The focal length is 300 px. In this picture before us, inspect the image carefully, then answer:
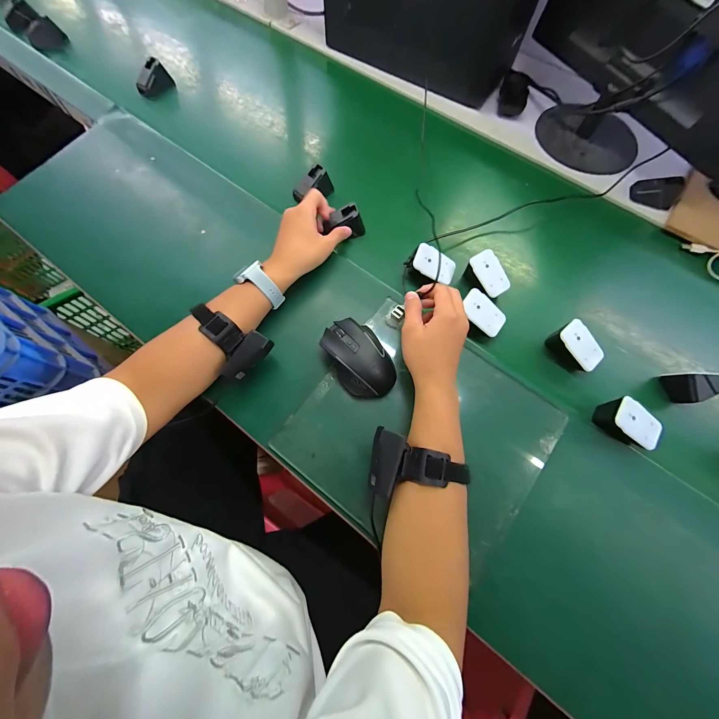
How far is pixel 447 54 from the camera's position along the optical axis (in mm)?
607

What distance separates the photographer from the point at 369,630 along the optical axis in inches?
10.40

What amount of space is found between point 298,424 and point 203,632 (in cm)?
21.9

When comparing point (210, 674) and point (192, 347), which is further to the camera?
point (192, 347)

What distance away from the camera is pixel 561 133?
593 mm

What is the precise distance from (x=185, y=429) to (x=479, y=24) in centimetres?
94.2

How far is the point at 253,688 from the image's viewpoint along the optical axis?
0.240 metres

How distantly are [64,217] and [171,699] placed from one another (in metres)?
0.694

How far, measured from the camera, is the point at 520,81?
2.029 feet

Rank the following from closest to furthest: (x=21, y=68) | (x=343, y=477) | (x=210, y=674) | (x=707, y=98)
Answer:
1. (x=210, y=674)
2. (x=343, y=477)
3. (x=707, y=98)
4. (x=21, y=68)

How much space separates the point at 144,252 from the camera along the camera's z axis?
0.515m

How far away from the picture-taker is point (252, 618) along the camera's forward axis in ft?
1.098

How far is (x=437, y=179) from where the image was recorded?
0.574 meters

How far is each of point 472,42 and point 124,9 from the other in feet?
3.300

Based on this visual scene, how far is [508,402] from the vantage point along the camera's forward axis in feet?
1.355

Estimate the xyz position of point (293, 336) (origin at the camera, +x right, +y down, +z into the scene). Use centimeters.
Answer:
(-10.0, -3.5, 45.8)

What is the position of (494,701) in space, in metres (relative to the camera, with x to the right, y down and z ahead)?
(0.206, 0.520, 0.463)

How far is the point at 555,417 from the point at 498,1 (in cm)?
69.7

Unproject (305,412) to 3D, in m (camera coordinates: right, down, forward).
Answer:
(-0.073, 0.073, 0.415)

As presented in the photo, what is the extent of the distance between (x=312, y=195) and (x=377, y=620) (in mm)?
511

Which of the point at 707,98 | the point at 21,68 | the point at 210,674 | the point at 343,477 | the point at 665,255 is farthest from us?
the point at 21,68

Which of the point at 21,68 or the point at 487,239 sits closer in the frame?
the point at 487,239

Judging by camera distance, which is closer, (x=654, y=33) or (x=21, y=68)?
(x=654, y=33)
